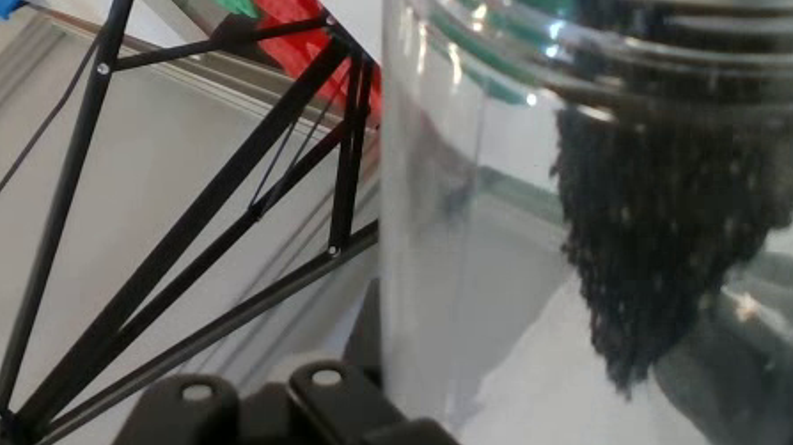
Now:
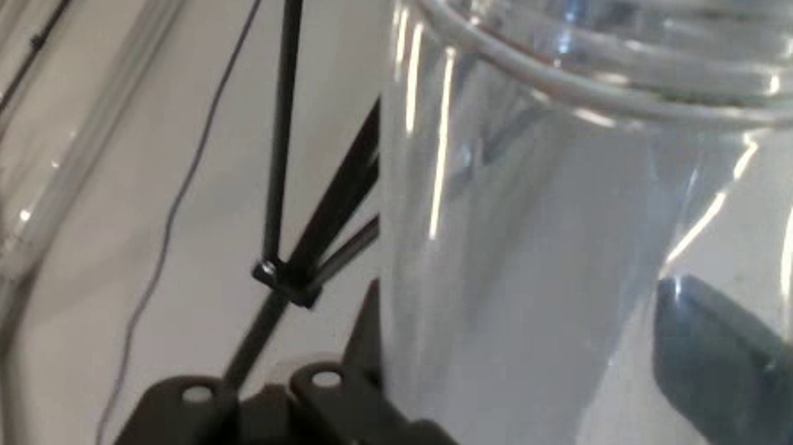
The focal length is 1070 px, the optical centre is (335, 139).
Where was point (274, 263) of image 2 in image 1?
[0, 413]
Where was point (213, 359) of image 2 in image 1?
out of view
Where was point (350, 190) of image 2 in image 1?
[99, 346]
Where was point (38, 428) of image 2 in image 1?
out of view
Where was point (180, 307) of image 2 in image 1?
out of view
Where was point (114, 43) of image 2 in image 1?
out of view
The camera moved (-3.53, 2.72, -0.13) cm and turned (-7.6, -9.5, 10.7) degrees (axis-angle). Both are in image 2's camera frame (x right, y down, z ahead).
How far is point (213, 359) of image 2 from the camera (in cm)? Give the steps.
In image 1: out of view, so can't triangulate
Depth by eye: about 200.8 cm
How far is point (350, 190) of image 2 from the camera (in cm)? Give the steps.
In image 1: (99, 346)
Lens distortion: small
Without the rotation = (99, 346) rotated by (7.6, 9.5, -10.7) degrees = (310, 222)
Disparity in x = 310 - 350 = -40 px
Pixels from centre = 310 - 335 = -25 px
Depth = (focal length * move right - pixels from centre * move ahead) / disparity = (1070 * (-3.53) - (-25) * (-0.13)) / (-40) = (-3777.1 - 3.25) / (-40) = -3780.35 / (-40) = 94.5 cm
